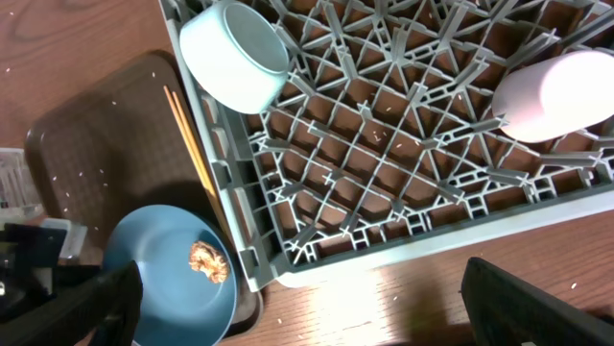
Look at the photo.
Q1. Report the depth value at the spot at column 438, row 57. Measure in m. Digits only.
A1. 0.342

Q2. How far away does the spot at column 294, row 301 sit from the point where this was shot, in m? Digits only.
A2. 0.410

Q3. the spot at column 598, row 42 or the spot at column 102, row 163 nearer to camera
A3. spot at column 598, row 42

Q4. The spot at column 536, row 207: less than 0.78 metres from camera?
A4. Yes.

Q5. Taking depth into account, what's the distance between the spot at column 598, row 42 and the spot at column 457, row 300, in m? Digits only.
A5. 0.303

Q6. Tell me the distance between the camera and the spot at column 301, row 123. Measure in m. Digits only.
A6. 0.388

